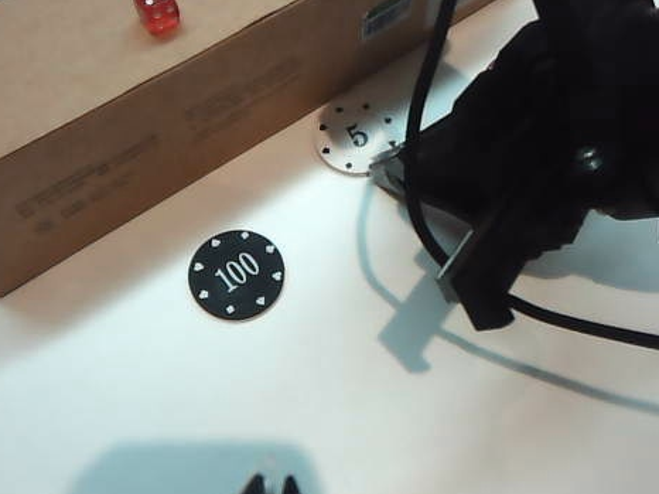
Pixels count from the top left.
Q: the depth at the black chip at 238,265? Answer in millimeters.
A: Approx. 259 mm.
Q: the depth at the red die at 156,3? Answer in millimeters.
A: Approx. 216 mm.
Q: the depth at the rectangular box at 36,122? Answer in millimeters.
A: Approx. 208 mm.
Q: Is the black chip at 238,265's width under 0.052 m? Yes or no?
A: Yes.
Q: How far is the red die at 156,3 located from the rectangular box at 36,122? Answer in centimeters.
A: Approx. 5.6 cm.
